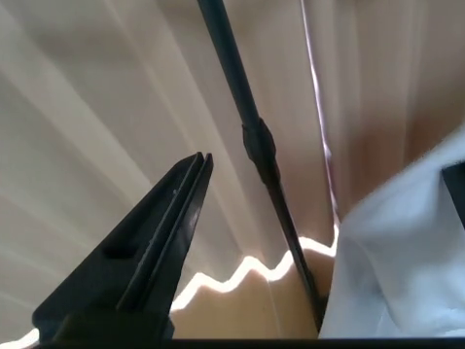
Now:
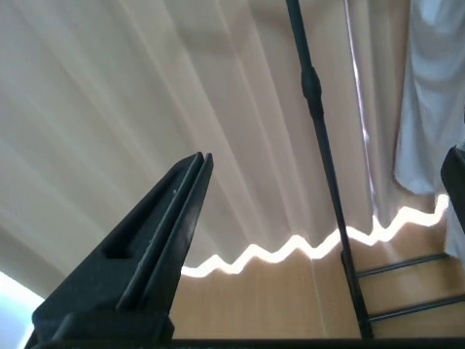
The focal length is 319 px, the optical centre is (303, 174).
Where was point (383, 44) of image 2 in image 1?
[353, 51]
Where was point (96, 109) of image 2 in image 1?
out of view
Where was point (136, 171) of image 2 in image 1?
[14, 230]
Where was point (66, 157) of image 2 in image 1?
out of view
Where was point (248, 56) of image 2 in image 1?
[159, 74]
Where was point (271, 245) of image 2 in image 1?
[221, 274]
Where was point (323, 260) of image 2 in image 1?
[281, 281]
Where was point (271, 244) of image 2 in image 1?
[220, 273]
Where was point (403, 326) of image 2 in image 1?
out of view
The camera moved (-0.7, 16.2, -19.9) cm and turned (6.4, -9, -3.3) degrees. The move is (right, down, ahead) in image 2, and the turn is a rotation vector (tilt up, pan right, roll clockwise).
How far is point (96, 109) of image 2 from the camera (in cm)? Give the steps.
In image 1: out of view, so can't triangulate
Depth ~ 75.1 cm
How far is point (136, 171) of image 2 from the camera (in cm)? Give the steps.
In image 1: (14, 230)
Lens distortion: small
With the camera's turn undone = (14, 230) rotated by (-6.4, 9, 3.3) degrees = (86, 245)
Shift in y = 245 - 171 = 74 px
Pixels from centre = 245 - 174 = 71 px
Depth = (focal length * move down - pixels from centre * move ahead) / shift = (319 * 16.2 - 71 * (-19.9)) / 74 = (5167.8 - (-1412.9)) / 74 = 6580.7 / 74 = 88.9 cm
